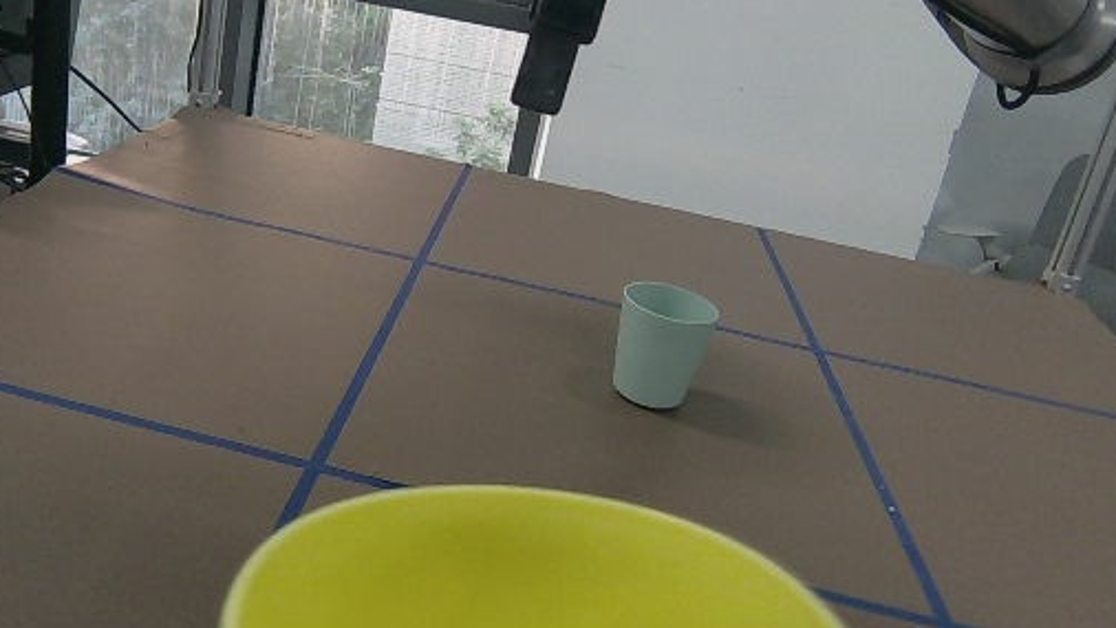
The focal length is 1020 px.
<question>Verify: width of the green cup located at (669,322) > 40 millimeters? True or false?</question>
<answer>true</answer>
